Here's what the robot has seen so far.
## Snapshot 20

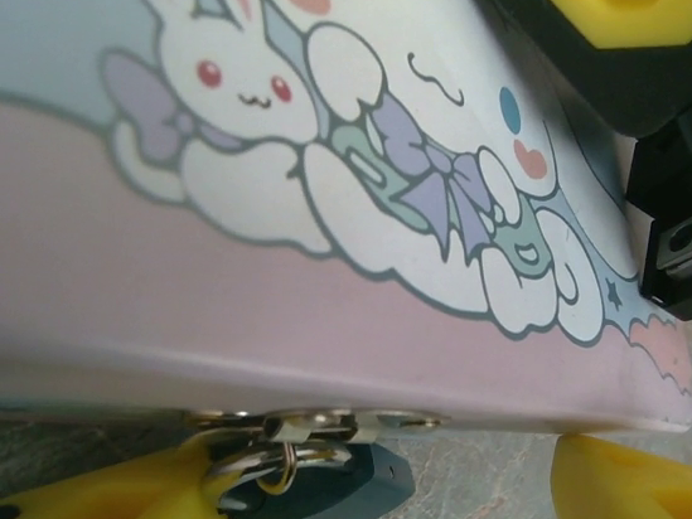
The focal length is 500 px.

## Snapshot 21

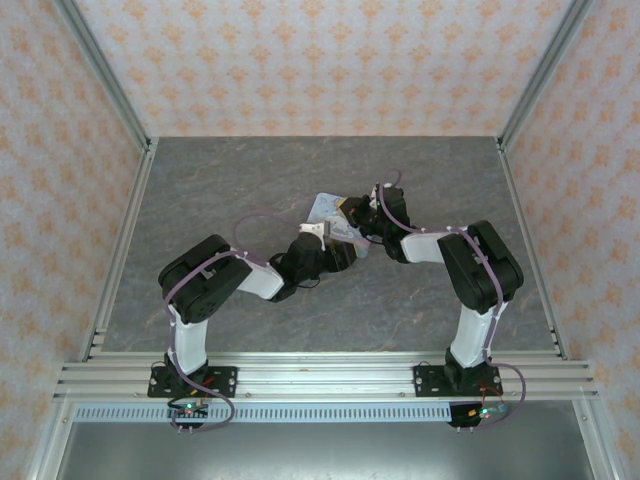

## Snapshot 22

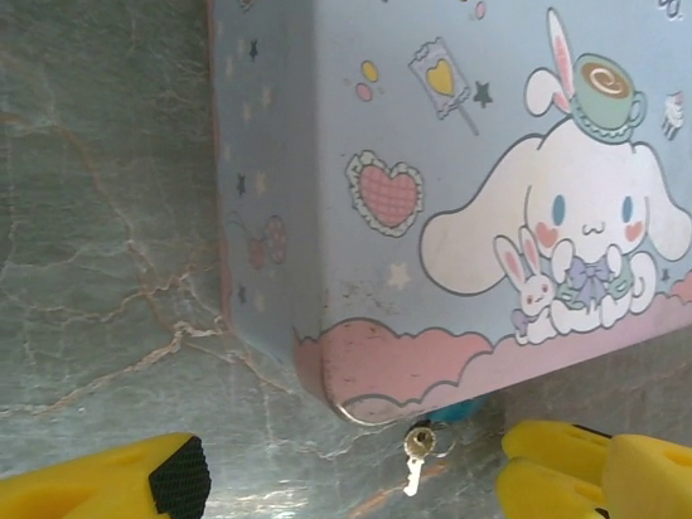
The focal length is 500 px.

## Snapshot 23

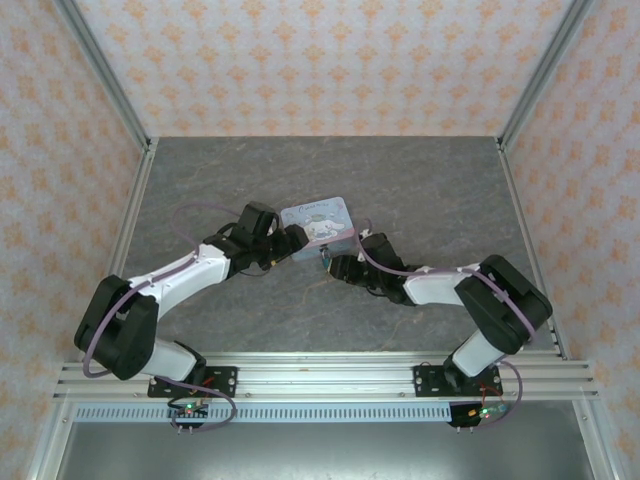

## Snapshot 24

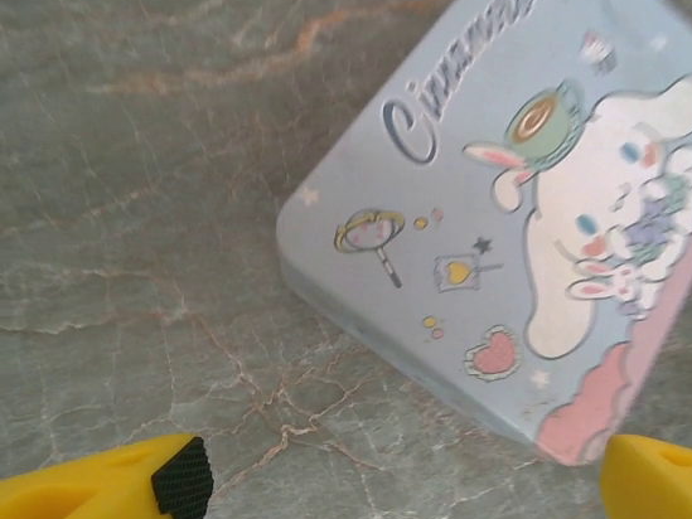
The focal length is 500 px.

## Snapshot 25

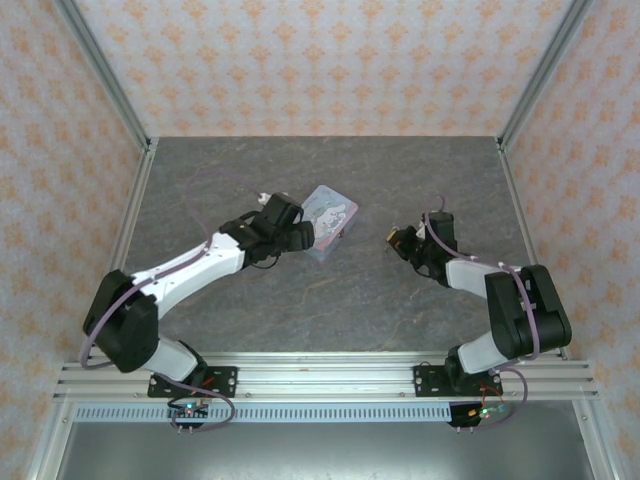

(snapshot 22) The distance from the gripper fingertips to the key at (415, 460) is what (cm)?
12.9 cm
